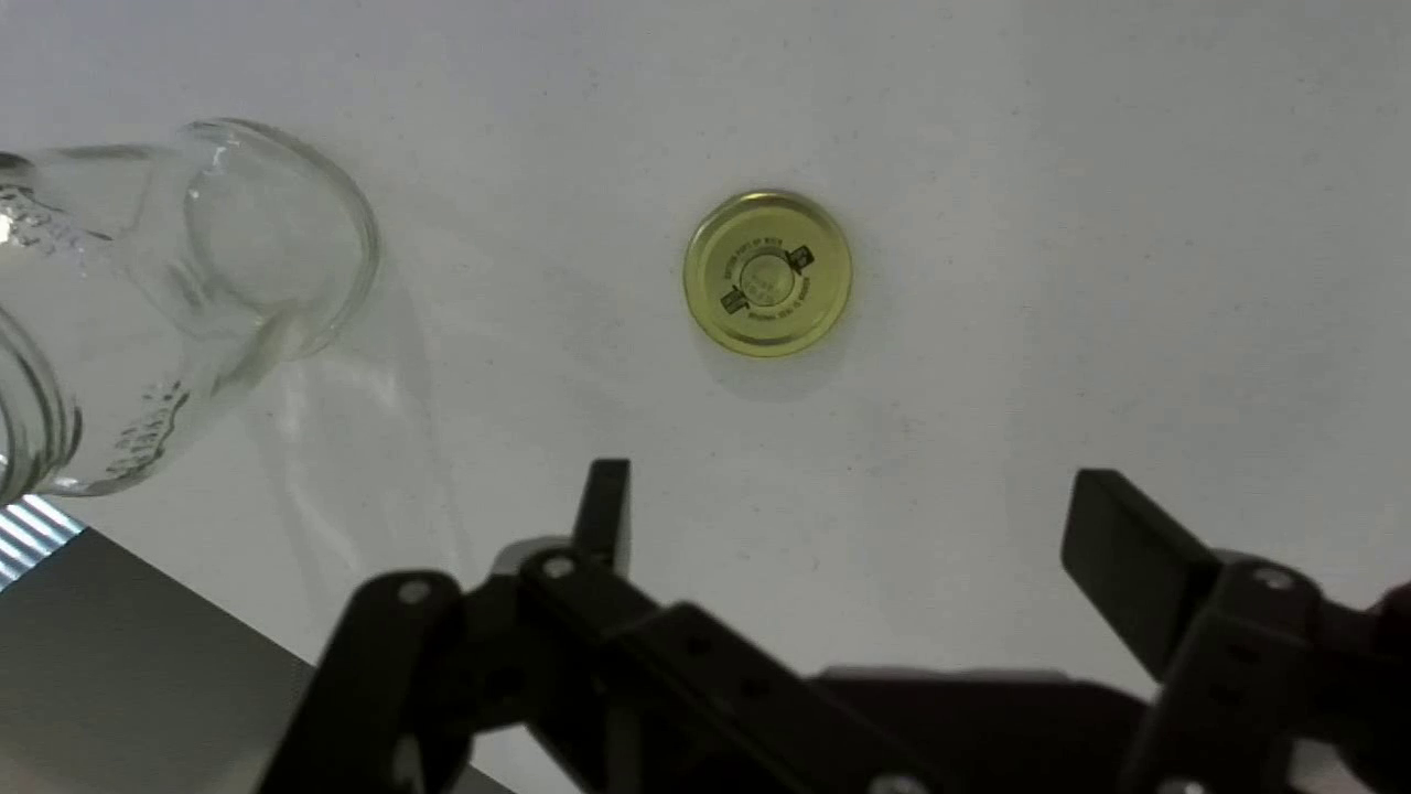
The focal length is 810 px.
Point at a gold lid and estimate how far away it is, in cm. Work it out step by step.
Location: (766, 255)
Edge pixels: (685, 274), (851, 274)
Span in the image = 851 - 685 = 166 px
Physical span ≈ 6.4 cm
Distance = focal length * physical span / span in the image = 810 * 6.4 / 166 = 31.2 cm
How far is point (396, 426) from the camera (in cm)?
35.8
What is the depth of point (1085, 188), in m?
0.303
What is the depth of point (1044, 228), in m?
0.310
